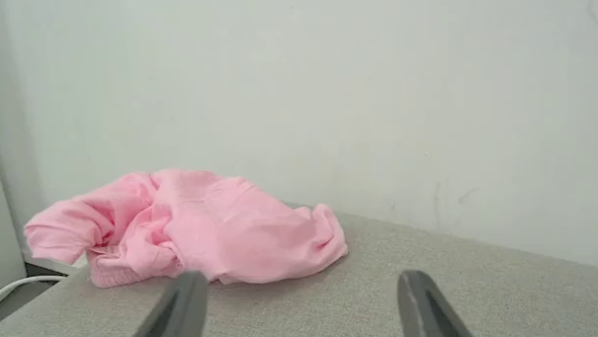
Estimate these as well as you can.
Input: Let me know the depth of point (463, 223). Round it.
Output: 65 centimeters
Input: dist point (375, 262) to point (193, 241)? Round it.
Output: 16 centimeters
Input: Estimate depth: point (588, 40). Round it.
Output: 53 centimeters
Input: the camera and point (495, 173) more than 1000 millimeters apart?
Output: No
